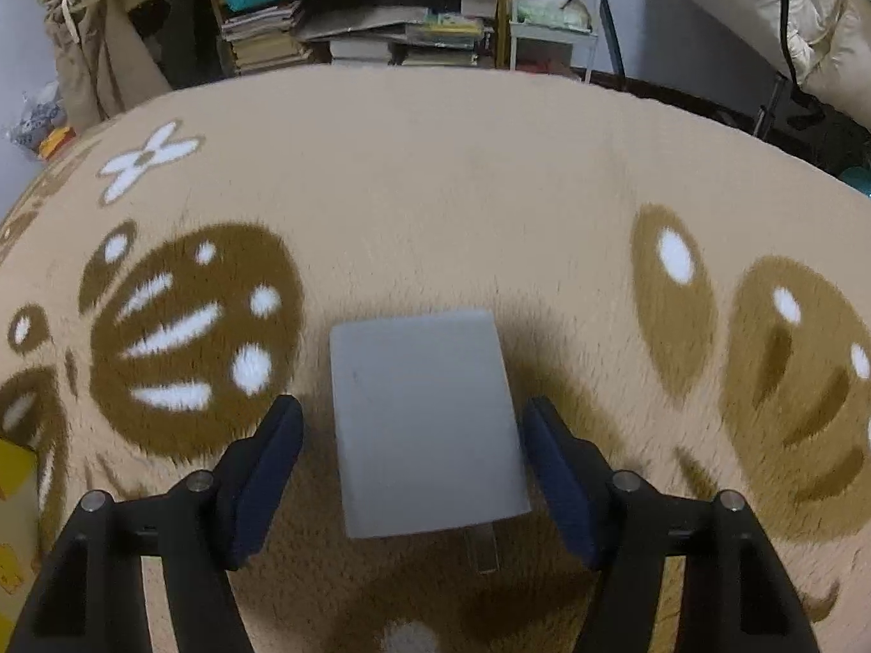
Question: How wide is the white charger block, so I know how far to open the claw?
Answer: Approximately 1.9 inches.

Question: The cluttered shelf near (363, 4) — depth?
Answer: Somewhere near 29.0 inches.

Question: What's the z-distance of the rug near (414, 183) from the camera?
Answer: 7.3 inches from the camera.

